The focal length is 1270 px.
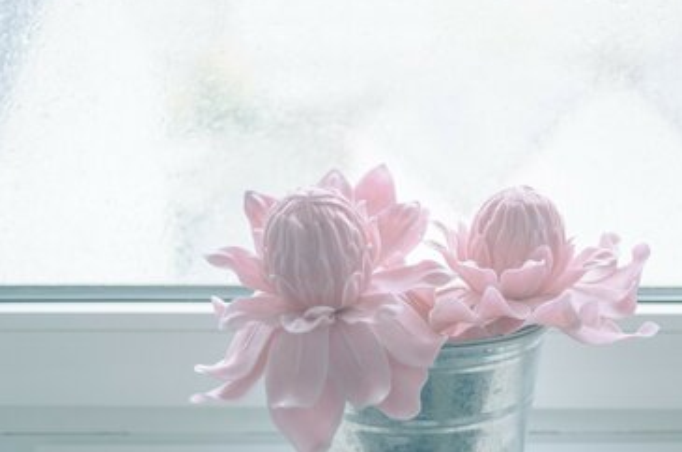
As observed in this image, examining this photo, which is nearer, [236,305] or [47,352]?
[236,305]

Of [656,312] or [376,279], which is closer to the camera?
[376,279]

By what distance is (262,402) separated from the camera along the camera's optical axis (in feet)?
2.83

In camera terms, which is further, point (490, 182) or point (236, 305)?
point (490, 182)

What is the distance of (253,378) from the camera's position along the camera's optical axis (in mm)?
641

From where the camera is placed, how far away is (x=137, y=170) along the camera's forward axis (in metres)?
0.90

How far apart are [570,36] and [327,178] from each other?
0.25 meters

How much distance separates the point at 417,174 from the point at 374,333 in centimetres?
27

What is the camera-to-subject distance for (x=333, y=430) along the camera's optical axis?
624mm

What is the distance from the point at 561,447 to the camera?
86 centimetres

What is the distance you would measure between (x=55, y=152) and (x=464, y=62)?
11.5 inches

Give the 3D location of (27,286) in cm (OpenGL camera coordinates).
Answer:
(-22, -4, -90)

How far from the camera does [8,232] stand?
909mm

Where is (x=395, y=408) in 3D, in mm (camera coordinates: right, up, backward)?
(27, -91, -632)

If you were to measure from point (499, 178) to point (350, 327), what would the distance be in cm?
29

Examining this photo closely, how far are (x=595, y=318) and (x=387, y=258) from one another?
114mm

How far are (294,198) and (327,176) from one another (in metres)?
0.06

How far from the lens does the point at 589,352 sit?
84cm

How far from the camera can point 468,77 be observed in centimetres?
87

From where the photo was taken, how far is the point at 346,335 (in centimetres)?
63

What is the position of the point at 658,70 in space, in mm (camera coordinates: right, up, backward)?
(217, 107, -857)
